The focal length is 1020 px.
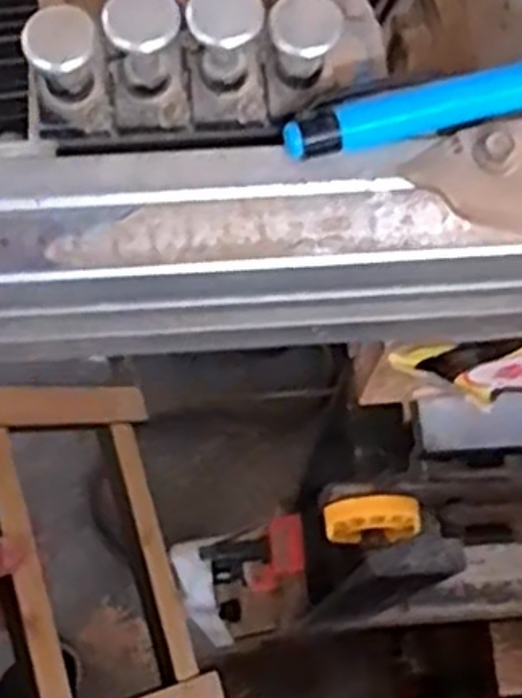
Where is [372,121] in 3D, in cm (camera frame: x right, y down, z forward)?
(3.0, -6.0, 27.4)

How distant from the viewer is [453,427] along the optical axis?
0.521 metres

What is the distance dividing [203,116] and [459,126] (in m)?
0.070

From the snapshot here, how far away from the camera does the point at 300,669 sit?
1416 mm

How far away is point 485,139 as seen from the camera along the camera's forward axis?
0.278m

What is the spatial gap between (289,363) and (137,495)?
0.885 meters

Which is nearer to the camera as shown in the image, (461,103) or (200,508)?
(461,103)

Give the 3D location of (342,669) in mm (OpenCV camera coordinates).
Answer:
(113, 446, 1402)

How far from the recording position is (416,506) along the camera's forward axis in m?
0.525

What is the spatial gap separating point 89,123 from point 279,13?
0.058 metres

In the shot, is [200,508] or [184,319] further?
[200,508]

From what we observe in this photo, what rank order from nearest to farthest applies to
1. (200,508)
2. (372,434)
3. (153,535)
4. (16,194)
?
(16,194) → (372,434) → (153,535) → (200,508)

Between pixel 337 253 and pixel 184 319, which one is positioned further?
pixel 184 319

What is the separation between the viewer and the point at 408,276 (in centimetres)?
29.7

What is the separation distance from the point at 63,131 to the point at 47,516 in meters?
1.258

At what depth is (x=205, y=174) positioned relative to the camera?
10.90 inches

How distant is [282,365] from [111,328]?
4.112ft

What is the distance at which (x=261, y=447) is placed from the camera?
156.1cm

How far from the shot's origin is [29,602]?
0.599 metres

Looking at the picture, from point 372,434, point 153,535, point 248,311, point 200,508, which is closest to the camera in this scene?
point 248,311

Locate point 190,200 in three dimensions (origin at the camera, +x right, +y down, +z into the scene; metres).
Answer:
(-0.019, -0.040, 0.276)

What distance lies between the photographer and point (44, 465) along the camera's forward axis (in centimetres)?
150.4
